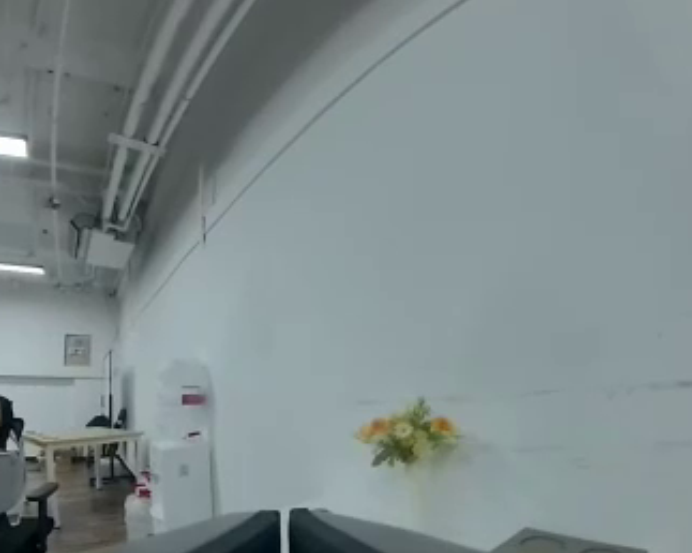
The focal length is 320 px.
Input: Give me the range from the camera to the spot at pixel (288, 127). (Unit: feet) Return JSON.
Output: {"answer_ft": 4.7}
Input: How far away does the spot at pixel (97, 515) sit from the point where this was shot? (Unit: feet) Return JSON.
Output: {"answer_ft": 6.0}
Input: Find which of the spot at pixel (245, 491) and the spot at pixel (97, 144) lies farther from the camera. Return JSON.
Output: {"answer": "spot at pixel (97, 144)"}
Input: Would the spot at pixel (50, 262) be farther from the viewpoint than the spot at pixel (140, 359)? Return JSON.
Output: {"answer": true}
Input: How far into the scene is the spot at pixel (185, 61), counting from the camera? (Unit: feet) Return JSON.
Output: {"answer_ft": 4.8}
